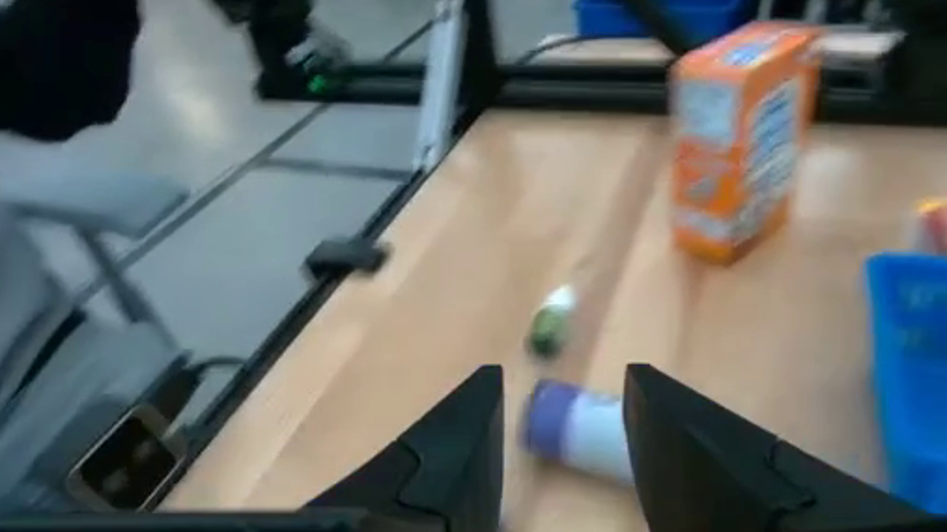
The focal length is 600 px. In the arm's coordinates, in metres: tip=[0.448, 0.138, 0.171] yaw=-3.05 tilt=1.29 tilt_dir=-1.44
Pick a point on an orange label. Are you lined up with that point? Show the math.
Orange label: pixel (744, 79)
Going straight down, the gripper lands: below the image
Gap right in the image ≈ 0.104 m
Gap up in the image ≈ 0.219 m
Image right, in the arm's axes = (cos(yaw), sin(yaw)) = (cos(-3.05), sin(-3.05)) = (-0.996, -0.091)
Image up, in the arm's axes = (-sin(yaw), cos(yaw)) = (0.091, -0.996)
Move = gap right · image right + gap up · image up = 0.104 · (-0.996, -0.091) + 0.219 · (0.091, -0.996) = (-0.084, -0.228) m
New position = tip + move = (0.448, 0.138) + (-0.084, -0.228) = (0.364, -0.090) m
Length of the move = √((-0.084)² + (-0.228)²) = 0.243 m
Lined up (within 0.02 m)? 0.243 ≥ 0.02, so no
